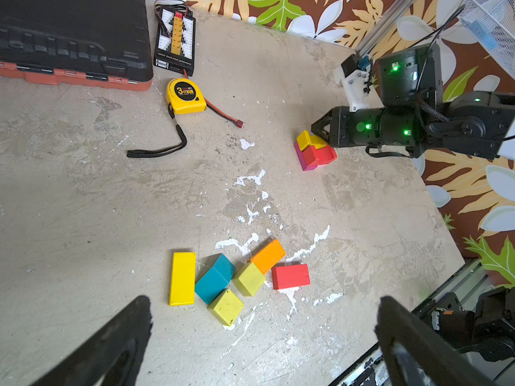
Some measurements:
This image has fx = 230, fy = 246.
(1) If the orange brick at <273, 253> is handed over to where the yellow brick at <182, 284> sits, which way does it travel in the image, right or left? Format: JSON
Solution: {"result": "left"}
(2) From the camera's spot, on which side of the orange brick at <273, 253> should I tell someone to look for the yellow brick at <182, 284>, left or right? Format: JSON
Solution: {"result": "left"}
